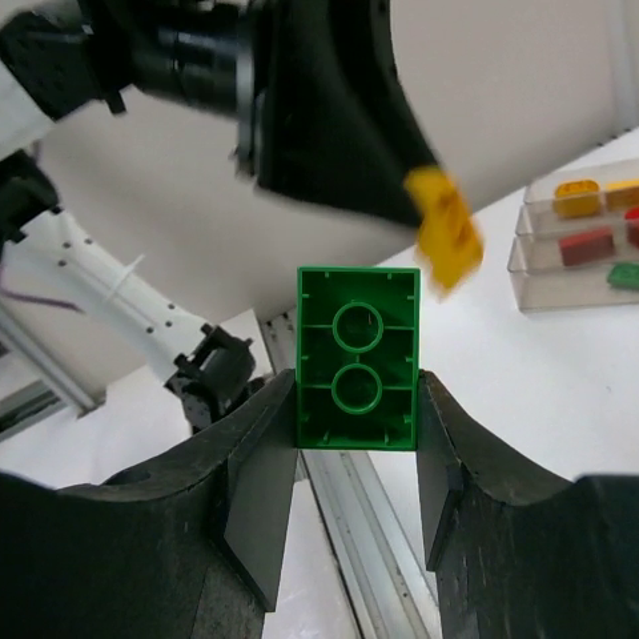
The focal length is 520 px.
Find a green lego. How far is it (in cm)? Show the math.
Location: (358, 313)
Edges: (355, 448), (359, 268)
Size in pixels = √((359 - 355)² + (448 - 268)²) = 180 px
Real size ≈ 4.9 cm
Depth = focal length × real size / size in pixels = 520 × 4.9 / 180 = 14.2 cm
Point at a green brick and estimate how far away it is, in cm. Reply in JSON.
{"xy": [627, 276], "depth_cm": 60.1}
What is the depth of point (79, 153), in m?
0.686
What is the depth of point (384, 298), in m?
0.144
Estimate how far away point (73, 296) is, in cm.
50.6
